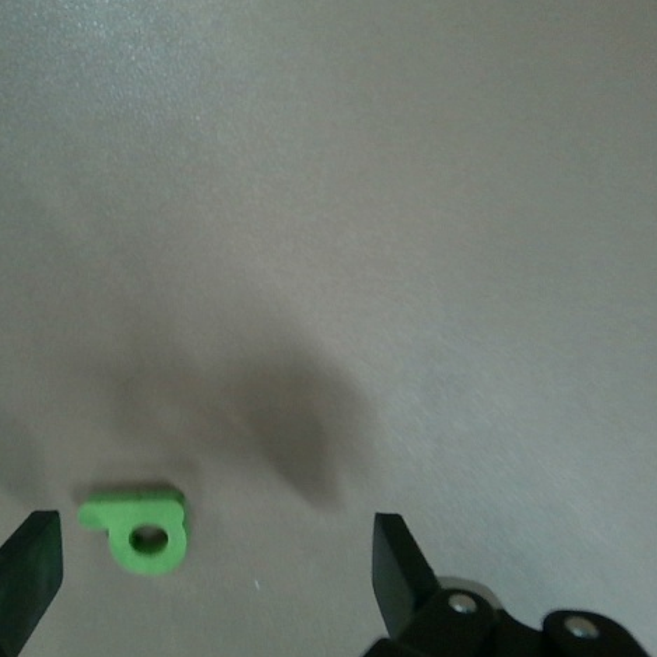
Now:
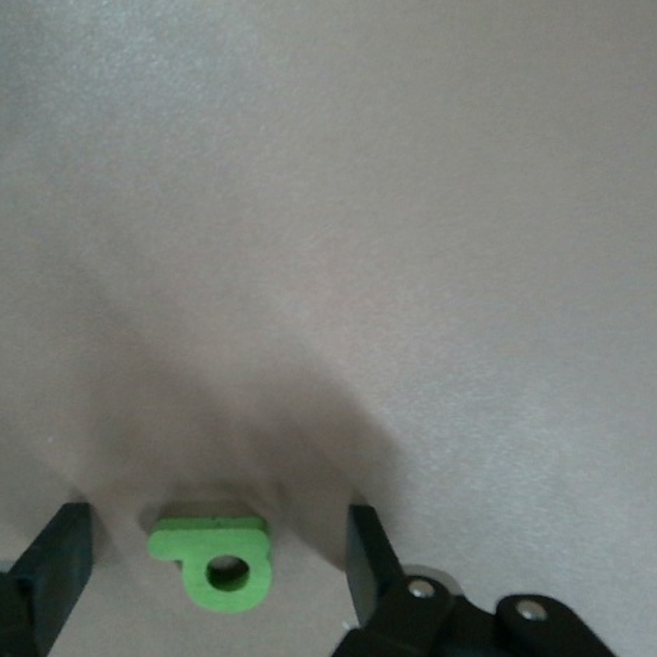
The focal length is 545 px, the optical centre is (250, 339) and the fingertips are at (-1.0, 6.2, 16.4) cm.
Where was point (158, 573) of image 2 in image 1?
[90, 541]
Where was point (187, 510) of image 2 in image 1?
[114, 485]
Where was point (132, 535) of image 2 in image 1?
[65, 508]
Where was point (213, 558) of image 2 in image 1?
[136, 527]
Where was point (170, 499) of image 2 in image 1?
[99, 475]
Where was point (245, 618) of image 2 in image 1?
[166, 580]
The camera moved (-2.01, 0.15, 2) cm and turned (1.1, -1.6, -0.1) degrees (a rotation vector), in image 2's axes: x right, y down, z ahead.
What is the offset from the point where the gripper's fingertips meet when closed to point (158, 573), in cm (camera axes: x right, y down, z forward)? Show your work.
In image 1: (90, 541)
Lens distortion: small
Corrected for the turn = (90, 541) rotated by (-1.1, 1.6, 0.1) degrees = (105, 551)
Disparity in x = 105 − 158 = -53 px
Pixels from centre = 105 − 250 = -145 px
Depth = (focal length × move right − pixels from centre × move ahead) ÷ disparity = (545 × (-2.01) − (-145) × 2) ÷ (-53) = (-1095.45 − (-290)) ÷ (-53) = -805.45 ÷ (-53) = 15.2 cm
Right of the camera = (x − centre x) × depth ÷ focal length = (158 − 250) × 15.2 ÷ 545 = -2.6 cm
Down from the camera = (y − centre y) × depth ÷ focal length = (573 − 339) × 15.2 ÷ 545 = 6.5 cm
Offset = (right, down, depth) − fingertips = (-2.6, 6.5, 15.2) − (-1.0, 6.2, 16.4) = (-1.6, 0.3, -1.2) cm
Would the fingertips close on that exact spot? yes
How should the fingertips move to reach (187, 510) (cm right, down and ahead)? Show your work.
In image 1: (114, 485)
Lens distortion: small
Corrected for the turn = (114, 485) rotated by (-1.1, 1.6, 0.1) degrees = (129, 495)
Disparity in x = 129 − 187 = -58 px
Pixels from centre = 129 − 250 = -121 px
Depth = (focal length × move right − pixels from centre × move ahead) ÷ disparity = (545 × (-2.01) − (-121) × 2) ÷ (-58) = (-1095.45 − (-242)) ÷ (-58) = -853.45 ÷ (-58) = 14.7 cm
Right of the camera = (x − centre x) × depth ÷ focal length = (187 − 250) × 14.7 ÷ 545 = -1.7 cm
Down from the camera = (y − centre y) × depth ÷ focal length = (510 − 339) × 14.7 ÷ 545 = 4.6 cm
Offset = (right, down, depth) − fingertips = (-1.7, 4.6, 14.7) − (-1.0, 6.2, 16.4) = (-0.7, -1.6, -1.7) cm
Would the fingertips close on that exact spot? maybe
